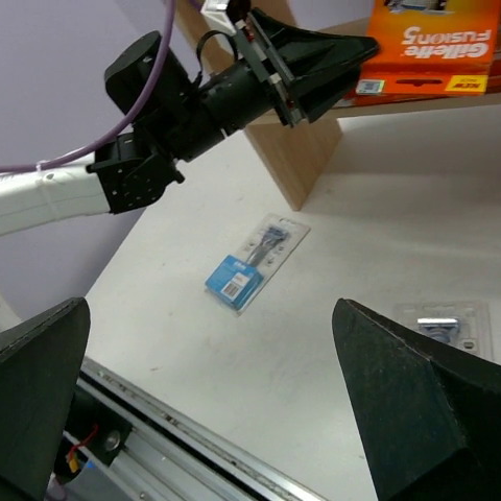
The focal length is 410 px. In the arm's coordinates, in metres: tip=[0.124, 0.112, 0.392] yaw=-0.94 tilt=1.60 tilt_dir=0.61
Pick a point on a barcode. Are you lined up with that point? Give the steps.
Barcode: at (366, 86)
Going straight down, the gripper lands at: (428, 499)
Error right in the picture: about 0.094 m, after correcting for the viewing angle (in raw pixels, the point is left of the landing spot)
Error up in the picture: about 0.261 m
Picture right, in the arm's axes = (cos(yaw), sin(yaw)) = (cos(-0.94), sin(-0.94)) = (0.590, -0.808)
Picture up, in the arm's axes = (-sin(yaw), cos(yaw)) = (0.808, 0.590)
Move = error right * picture right + error up * picture up = 0.094 * (0.590, -0.808) + 0.261 * (0.808, 0.590) = (0.266, 0.078) m
Target = tip + move = (0.124, 0.112) + (0.266, 0.078) = (0.390, 0.190) m
Distance to move = sqrt(0.266^2 + 0.078^2) = 0.277 m
Lined up (within 0.02 m)? 0.277 >= 0.02, so no
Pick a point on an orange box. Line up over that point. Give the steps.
Orange box: at (436, 42)
Going straight down, the gripper lands at: (428, 499)
Error right in the picture: about 0.155 m
Error up in the picture: about 0.267 m
Picture right, in the arm's axes = (cos(yaw), sin(yaw)) = (cos(-0.94), sin(-0.94)) = (0.590, -0.808)
Picture up, in the arm's axes = (-sin(yaw), cos(yaw)) = (0.808, 0.590)
Move = error right * picture right + error up * picture up = 0.155 * (0.590, -0.808) + 0.267 * (0.808, 0.590) = (0.307, 0.032) m
Target = tip + move = (0.124, 0.112) + (0.307, 0.032) = (0.431, 0.144) m
Distance to move = sqrt(0.307^2 + 0.032^2) = 0.309 m
Lined up before the move (within 0.02 m)? 0.309 >= 0.02, so no
